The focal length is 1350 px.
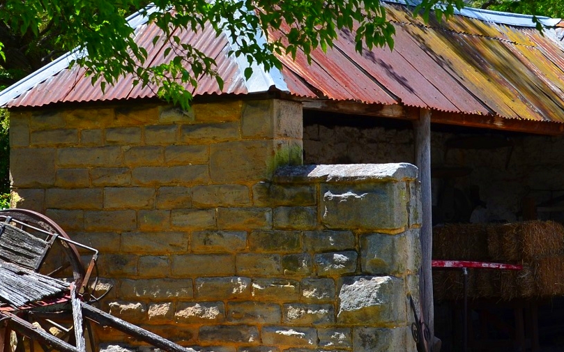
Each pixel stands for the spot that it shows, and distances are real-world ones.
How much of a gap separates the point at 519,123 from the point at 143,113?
387 centimetres

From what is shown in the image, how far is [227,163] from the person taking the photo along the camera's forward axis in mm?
10931

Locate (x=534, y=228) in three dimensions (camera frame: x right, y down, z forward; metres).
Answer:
(2.68, 0.55, 14.58)

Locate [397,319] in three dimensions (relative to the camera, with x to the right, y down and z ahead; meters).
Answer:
(0.87, 1.09, 10.32)

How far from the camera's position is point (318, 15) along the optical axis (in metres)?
6.92

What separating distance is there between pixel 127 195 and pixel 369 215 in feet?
7.37

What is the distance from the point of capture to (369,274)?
1041 cm

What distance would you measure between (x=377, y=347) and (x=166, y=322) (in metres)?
1.92

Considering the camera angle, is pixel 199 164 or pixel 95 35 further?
pixel 199 164

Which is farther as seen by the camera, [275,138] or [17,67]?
[17,67]

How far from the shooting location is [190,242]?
36.5 feet

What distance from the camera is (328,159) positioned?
14.6 meters

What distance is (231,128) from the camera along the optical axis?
1092cm

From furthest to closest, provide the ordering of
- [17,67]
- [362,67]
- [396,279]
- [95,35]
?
[17,67], [362,67], [396,279], [95,35]

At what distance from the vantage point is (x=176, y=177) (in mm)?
11162

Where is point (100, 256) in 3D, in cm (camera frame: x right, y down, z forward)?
(-156, 69, 1155)

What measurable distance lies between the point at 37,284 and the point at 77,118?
1825 mm

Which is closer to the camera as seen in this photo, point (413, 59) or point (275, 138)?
point (275, 138)

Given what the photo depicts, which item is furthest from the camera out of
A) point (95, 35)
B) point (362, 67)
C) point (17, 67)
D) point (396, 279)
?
point (17, 67)

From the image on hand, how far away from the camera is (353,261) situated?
1047 cm

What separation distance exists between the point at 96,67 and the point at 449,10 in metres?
2.41

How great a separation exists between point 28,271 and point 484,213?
7.94 metres

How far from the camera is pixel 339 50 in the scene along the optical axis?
12.3 m
